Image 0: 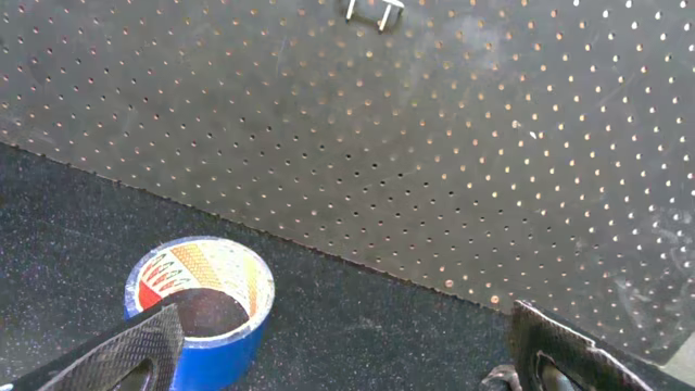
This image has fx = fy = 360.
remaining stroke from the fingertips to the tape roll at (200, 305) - 4.9 inches
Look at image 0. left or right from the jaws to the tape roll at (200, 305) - Left
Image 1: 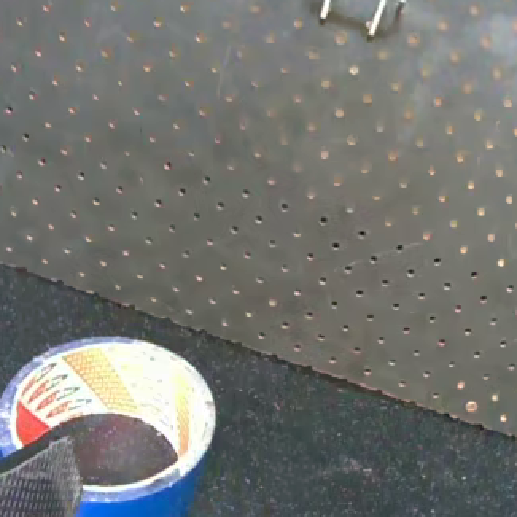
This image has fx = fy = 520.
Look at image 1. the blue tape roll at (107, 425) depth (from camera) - 10.8 inches
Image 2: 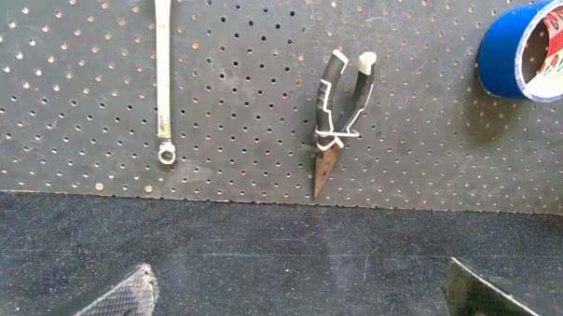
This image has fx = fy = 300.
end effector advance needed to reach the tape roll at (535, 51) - 11.7 inches
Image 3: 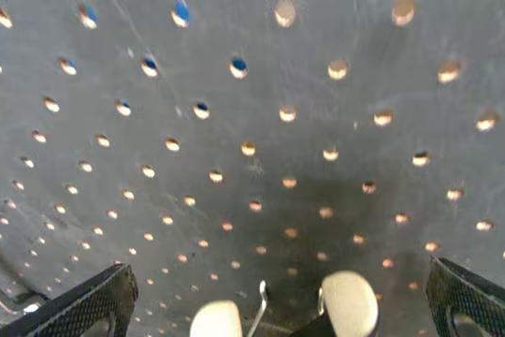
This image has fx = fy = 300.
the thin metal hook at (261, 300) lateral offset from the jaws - Left 0.3 inches
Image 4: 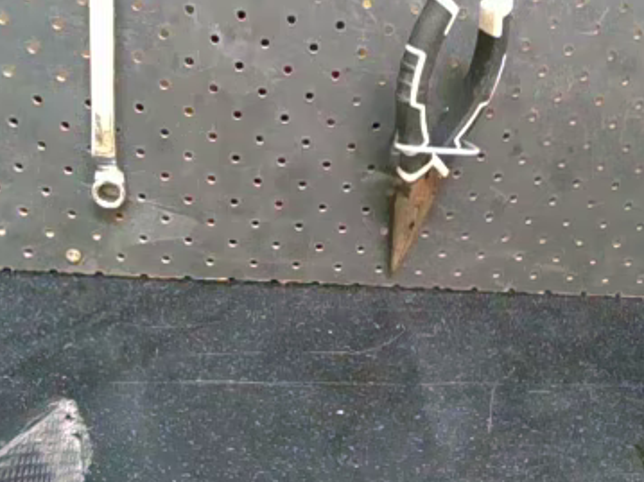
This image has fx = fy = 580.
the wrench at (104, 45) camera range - 11.6 inches
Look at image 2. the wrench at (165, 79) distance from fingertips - 10.4 inches
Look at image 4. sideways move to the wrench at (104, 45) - Left 5.5 inches
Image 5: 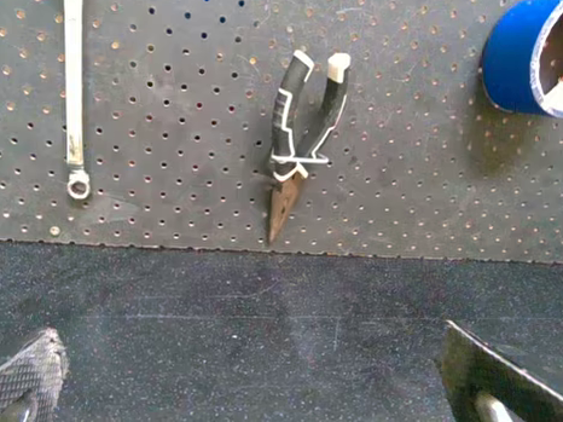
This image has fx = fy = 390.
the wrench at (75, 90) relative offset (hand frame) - Left 5.5 inches; up 0.8 inches; forward 8.8 inches
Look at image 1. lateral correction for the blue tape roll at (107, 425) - Left
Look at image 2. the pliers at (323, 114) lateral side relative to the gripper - Right
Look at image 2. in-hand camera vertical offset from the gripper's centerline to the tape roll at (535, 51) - Up 1.7 inches
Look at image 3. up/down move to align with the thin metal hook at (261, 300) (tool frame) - Down 2.2 inches
